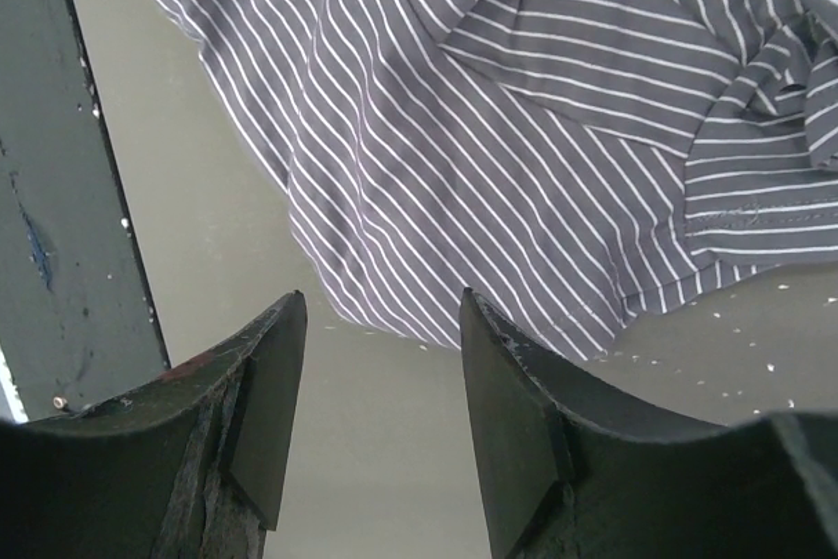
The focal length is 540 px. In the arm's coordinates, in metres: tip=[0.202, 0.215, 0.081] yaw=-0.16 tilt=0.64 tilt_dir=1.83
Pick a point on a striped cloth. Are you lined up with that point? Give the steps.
Striped cloth: at (557, 104)
Where the gripper would land if lowered straight down: (426, 247)
Error right in the image ≈ 0.040 m
Error up in the image ≈ 0.052 m
Image right, in the arm's axes = (cos(yaw), sin(yaw)) = (cos(-0.16), sin(-0.16)) = (0.987, -0.159)
Image up, in the arm's axes = (-sin(yaw), cos(yaw)) = (0.159, 0.987)
Move = error right × image right + error up × image up = 0.040 × (0.987, -0.159) + 0.052 × (0.159, 0.987) = (0.048, 0.045) m
Target = tip + move = (0.202, 0.215) + (0.048, 0.045) = (0.250, 0.260) m
Distance to move = √(0.048² + 0.045²) = 0.066 m
Lined up (within 0.02 m)? 0.066 ≥ 0.02, so no
